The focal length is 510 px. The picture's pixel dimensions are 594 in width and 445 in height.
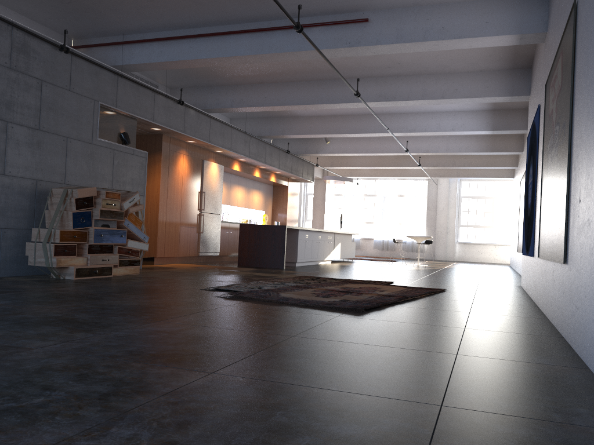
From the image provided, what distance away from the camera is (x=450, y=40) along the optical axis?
6.98m

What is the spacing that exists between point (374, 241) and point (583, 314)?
69.5 feet

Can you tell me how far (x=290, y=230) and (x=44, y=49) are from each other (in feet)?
21.9

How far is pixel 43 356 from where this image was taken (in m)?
2.70

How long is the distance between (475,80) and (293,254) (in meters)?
5.67

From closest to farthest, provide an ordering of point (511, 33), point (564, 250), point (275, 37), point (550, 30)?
point (564, 250), point (550, 30), point (511, 33), point (275, 37)

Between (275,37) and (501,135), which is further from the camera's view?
(501,135)

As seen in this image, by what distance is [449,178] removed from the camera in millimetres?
21325

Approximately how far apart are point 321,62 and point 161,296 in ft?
19.2

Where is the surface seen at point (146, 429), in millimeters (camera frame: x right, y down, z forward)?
(-592, 674, 1764)

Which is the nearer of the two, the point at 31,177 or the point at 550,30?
the point at 550,30

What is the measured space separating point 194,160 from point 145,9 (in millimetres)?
4522

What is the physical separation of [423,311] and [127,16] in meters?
6.32

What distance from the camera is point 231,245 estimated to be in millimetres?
13651

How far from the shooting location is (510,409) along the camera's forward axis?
217cm

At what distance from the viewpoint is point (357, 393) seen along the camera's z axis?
2.30 meters

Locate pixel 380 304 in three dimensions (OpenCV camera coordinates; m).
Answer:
(0.64, 0.74, 5.35)

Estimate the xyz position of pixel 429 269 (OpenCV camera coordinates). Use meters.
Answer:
(3.04, 0.99, 14.09)

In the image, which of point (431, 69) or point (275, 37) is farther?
point (431, 69)

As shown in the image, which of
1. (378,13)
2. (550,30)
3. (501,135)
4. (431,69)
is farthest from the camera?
(501,135)

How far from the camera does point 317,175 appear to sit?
71.5 ft

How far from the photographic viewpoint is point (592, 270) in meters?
3.05

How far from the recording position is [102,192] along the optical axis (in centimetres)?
734
